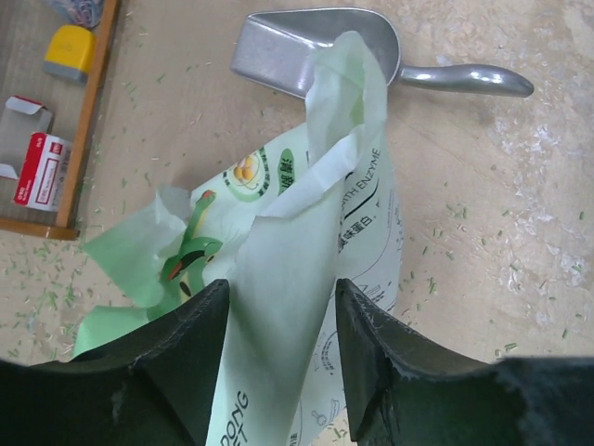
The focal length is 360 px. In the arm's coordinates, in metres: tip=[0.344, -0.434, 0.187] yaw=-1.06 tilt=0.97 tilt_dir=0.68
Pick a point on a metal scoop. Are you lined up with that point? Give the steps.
Metal scoop: at (277, 41)
Spot straight below the gripper: (281, 286)
Gap right in the image ≈ -0.045 m
Gap up in the image ≈ 0.203 m
Image right, in the arm's axes = (cos(yaw), sin(yaw)) = (cos(-1.06), sin(-1.06)) = (0.489, -0.872)
Image up, in the arm's axes = (-sin(yaw), cos(yaw)) = (0.872, 0.489)
Move = gap right × image right + gap up × image up = -0.045 × (0.489, -0.872) + 0.203 × (0.872, 0.489) = (0.155, 0.139) m
New position = tip + move = (0.344, -0.434) + (0.155, 0.139) = (0.499, -0.295) m
Distance to move = √(0.155² + 0.139²) = 0.208 m
Lined up (within 0.02 m)? 0.208 ≥ 0.02, so no
